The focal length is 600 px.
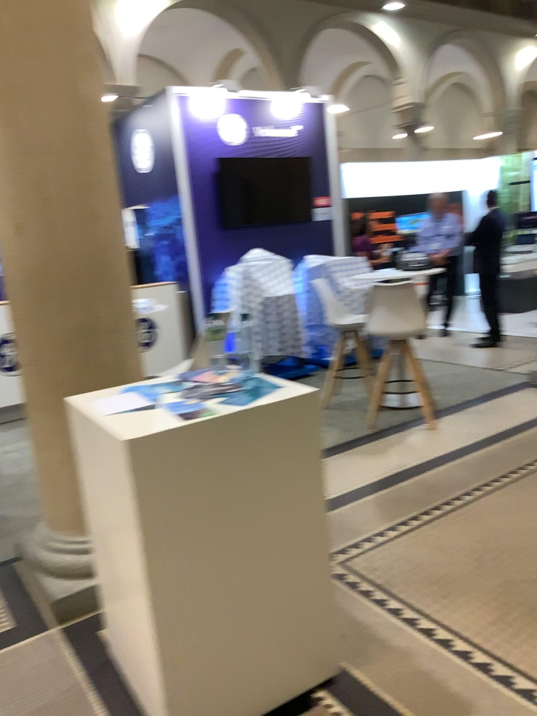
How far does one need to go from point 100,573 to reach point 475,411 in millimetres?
3270

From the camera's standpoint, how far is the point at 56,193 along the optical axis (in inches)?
93.3

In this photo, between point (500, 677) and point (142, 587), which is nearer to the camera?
point (142, 587)

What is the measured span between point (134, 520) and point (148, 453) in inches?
7.9

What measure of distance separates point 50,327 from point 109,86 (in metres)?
0.98

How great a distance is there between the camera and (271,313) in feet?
6.60

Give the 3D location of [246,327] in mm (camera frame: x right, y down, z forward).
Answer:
(-72, -78, 2041)

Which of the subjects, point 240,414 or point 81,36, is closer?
point 240,414

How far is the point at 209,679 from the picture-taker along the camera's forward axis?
1.74m

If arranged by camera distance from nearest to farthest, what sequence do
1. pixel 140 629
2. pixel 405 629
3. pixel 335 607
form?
pixel 140 629, pixel 405 629, pixel 335 607

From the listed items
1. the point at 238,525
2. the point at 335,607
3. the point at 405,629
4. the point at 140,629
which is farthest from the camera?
the point at 335,607

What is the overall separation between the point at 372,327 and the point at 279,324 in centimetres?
238

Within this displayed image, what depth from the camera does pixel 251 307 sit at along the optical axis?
2.02 meters

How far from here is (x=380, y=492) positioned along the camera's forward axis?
337cm

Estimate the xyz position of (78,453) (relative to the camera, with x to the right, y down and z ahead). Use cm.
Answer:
(-59, 32, 186)

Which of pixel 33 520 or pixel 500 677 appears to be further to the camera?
pixel 33 520

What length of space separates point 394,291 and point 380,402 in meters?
0.90

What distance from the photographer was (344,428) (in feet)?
14.5

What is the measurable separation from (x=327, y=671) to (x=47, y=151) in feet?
7.00

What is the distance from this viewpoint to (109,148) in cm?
239

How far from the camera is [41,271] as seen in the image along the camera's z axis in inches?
93.3

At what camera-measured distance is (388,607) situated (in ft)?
7.70

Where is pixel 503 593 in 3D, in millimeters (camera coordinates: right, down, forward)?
(927, 953, 2355)
